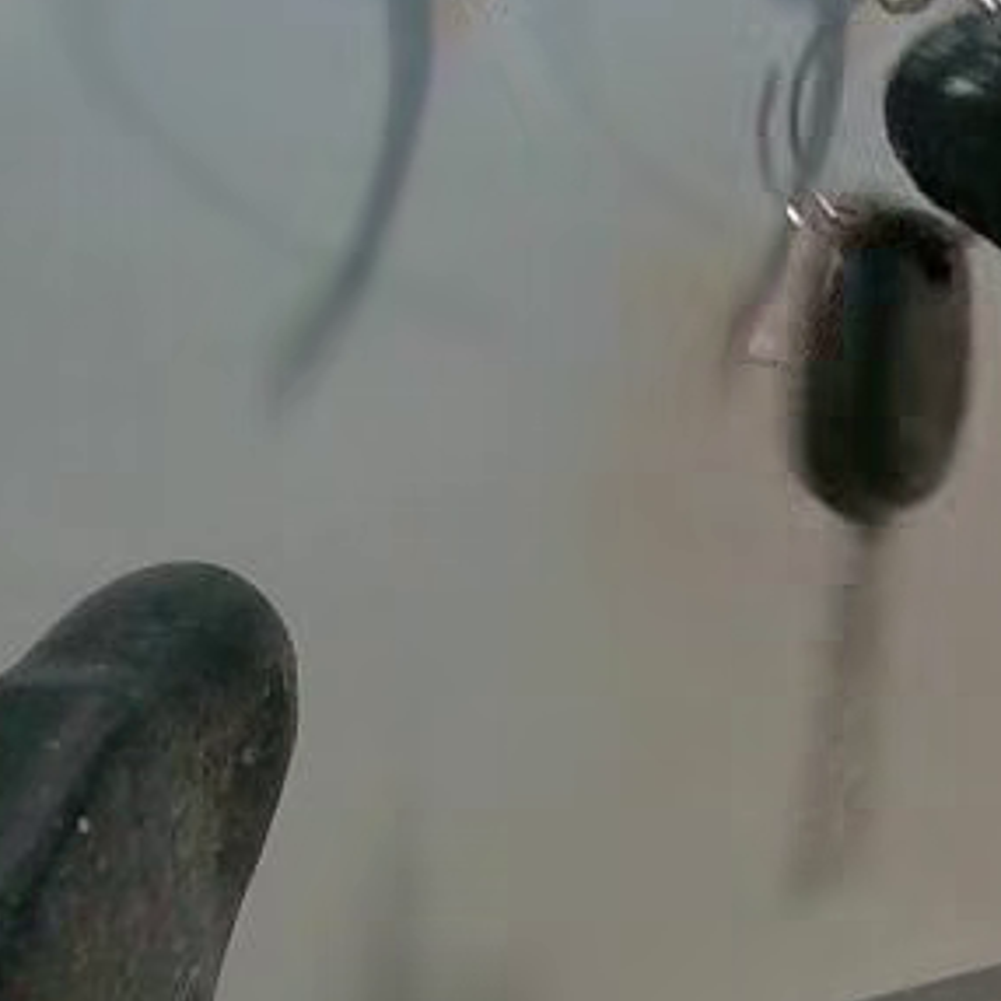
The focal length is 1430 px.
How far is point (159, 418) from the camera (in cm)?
18.2
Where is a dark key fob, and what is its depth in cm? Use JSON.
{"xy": [887, 327], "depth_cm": 15.3}
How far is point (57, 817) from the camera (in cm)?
6.6
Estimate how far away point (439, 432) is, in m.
0.197
